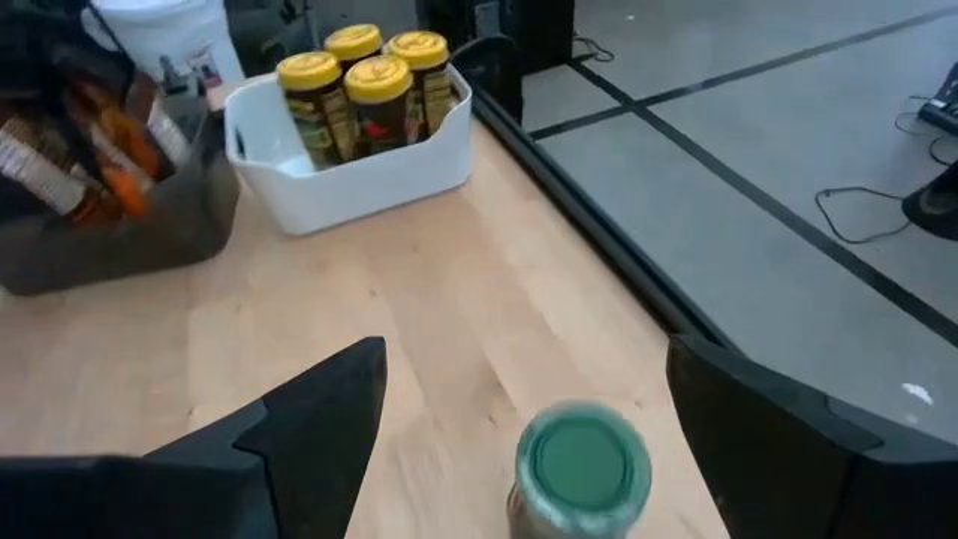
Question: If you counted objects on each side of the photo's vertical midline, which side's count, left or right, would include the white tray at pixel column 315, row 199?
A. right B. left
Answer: B.

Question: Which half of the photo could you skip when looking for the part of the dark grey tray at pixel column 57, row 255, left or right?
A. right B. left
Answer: A.

